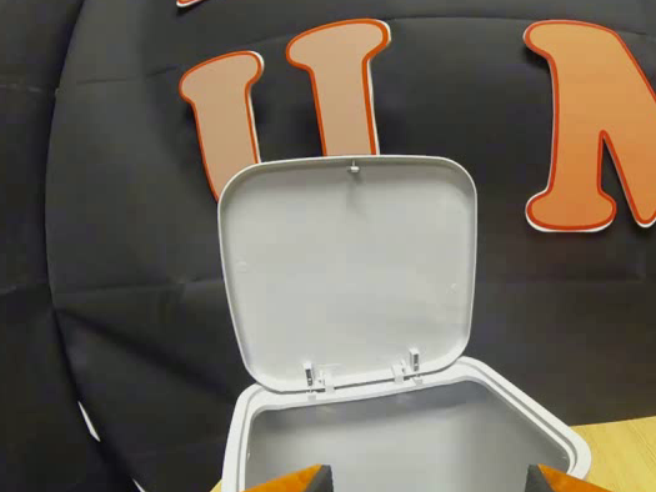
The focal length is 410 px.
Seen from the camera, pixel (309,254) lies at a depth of 319 mm.
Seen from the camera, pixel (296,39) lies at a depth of 466 mm.
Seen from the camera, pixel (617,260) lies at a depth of 439 mm.
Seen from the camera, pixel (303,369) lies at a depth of 342 mm.
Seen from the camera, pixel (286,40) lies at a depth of 501 mm.
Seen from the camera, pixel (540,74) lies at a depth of 413 mm.
